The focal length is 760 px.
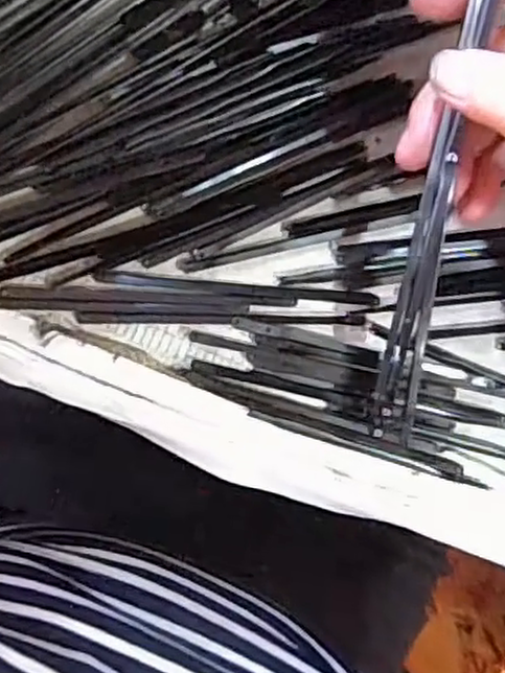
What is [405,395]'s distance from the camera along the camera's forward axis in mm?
261

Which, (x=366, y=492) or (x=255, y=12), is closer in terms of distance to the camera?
(x=255, y=12)

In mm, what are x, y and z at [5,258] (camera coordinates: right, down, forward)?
(-81, -26, 243)

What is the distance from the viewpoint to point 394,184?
0.268m

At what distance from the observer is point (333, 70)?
0.257 metres

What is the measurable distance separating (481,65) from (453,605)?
0.605 m

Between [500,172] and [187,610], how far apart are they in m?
0.189

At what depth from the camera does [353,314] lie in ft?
0.894

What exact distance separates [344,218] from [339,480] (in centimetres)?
9.3

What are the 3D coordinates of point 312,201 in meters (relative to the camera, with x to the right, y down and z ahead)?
(0.021, -0.048, 0.264)

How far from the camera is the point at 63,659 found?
233mm

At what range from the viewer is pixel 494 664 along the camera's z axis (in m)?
0.617

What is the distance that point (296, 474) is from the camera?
0.273m

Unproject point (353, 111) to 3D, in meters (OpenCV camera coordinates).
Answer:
(0.035, -0.079, 0.262)

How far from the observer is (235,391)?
0.265m

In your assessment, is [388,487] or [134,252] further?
[388,487]

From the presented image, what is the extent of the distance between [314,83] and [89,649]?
0.199 m

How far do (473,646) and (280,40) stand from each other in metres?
0.545

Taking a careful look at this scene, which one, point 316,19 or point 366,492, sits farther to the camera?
point 366,492

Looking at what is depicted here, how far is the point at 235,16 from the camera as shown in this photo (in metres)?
0.246

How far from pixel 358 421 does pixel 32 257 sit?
12.6cm
